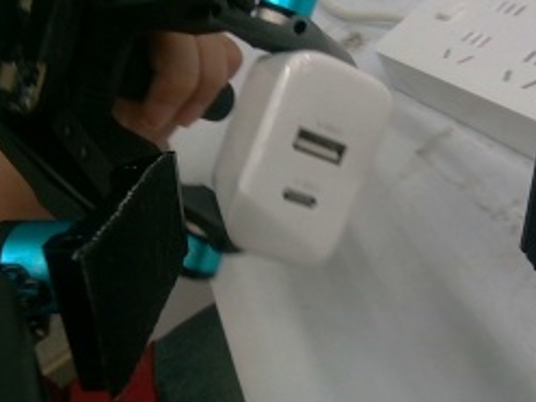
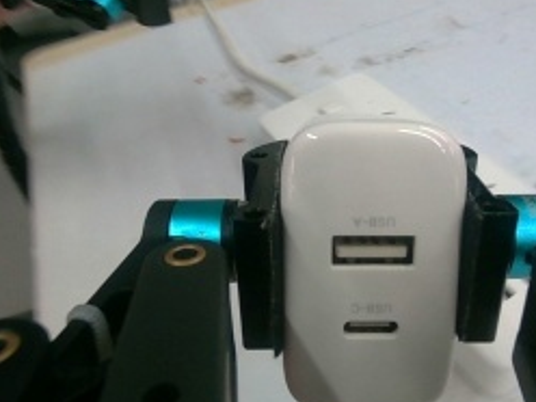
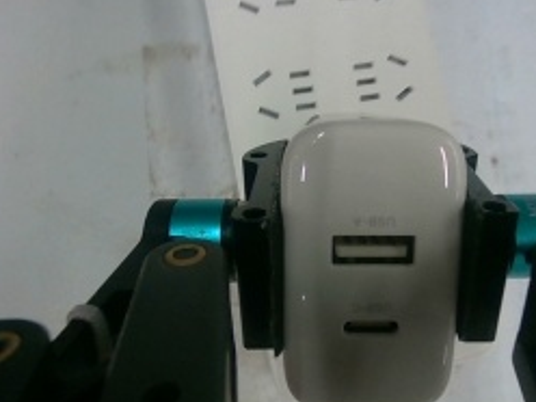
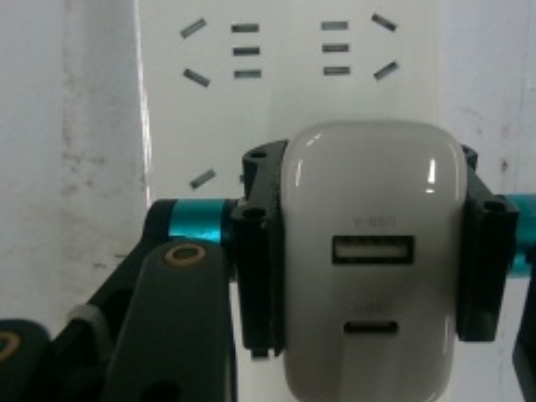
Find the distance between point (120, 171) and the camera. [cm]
16.4
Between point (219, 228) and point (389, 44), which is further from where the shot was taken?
point (389, 44)
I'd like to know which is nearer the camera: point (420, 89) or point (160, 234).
point (160, 234)
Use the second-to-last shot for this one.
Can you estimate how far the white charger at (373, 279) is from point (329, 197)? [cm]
1.8
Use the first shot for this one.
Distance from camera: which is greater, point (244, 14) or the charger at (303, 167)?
point (244, 14)
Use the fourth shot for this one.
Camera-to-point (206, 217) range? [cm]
9.7
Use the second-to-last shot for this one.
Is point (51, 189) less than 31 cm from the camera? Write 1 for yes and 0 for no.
1
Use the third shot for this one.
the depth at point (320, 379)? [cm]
9.6
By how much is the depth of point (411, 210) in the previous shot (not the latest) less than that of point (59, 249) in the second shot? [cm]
21.5
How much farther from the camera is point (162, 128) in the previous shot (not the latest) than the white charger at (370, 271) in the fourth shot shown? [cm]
11.1
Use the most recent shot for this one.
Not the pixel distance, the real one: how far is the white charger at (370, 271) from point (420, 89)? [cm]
6.5
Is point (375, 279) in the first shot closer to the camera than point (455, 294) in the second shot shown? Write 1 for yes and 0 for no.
0
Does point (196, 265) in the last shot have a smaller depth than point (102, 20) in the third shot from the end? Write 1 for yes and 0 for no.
1
